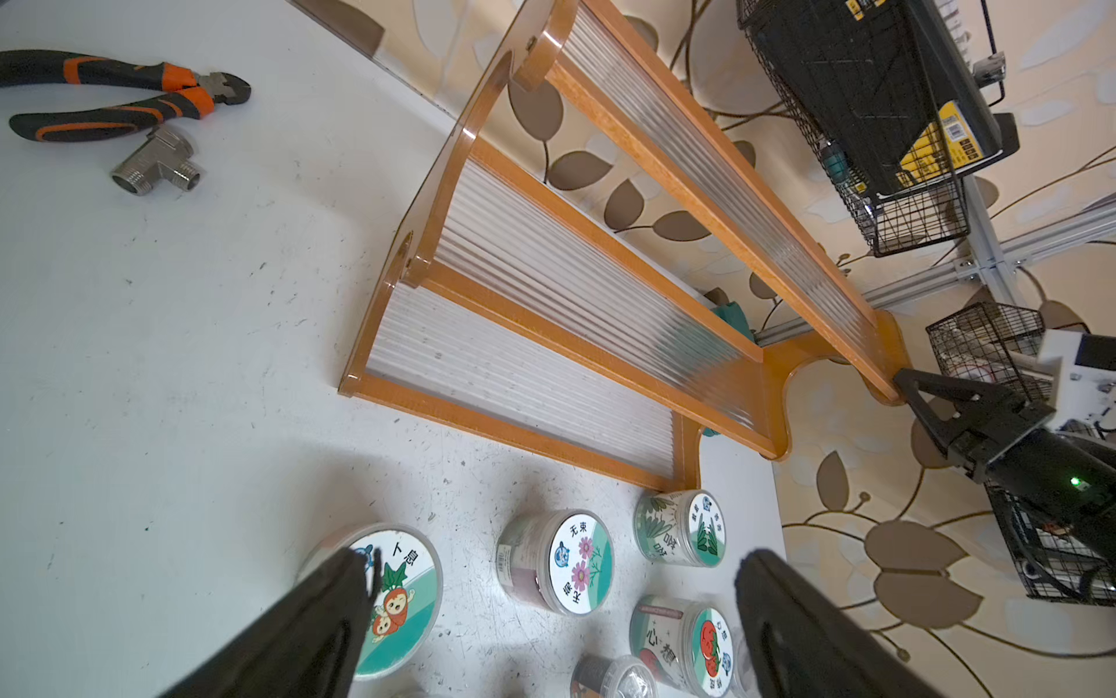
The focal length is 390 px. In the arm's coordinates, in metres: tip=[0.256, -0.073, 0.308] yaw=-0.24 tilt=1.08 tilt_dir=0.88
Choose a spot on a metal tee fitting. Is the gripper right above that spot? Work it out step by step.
Metal tee fitting: at (155, 162)
Where the gripper would land: (318, 558)
Gap right in the picture ~ -0.176 m
Gap up in the picture ~ 0.258 m
Picture right, in the arm's axes = (cos(yaw), sin(yaw)) = (cos(-0.24), sin(-0.24)) = (0.971, -0.238)
Picture up, in the arm's axes = (-sin(yaw), cos(yaw)) = (0.238, 0.971)
Move = gap right * picture right + gap up * picture up = -0.176 * (0.971, -0.238) + 0.258 * (0.238, 0.971) = (-0.109, 0.292) m
Goal = tip + move = (0.256, -0.073) + (-0.109, 0.292) = (0.147, 0.219) m
Length of the move = sqrt((-0.109)**2 + 0.292**2) = 0.312 m
Lined up (within 0.02 m)? 0.312 >= 0.02, so no
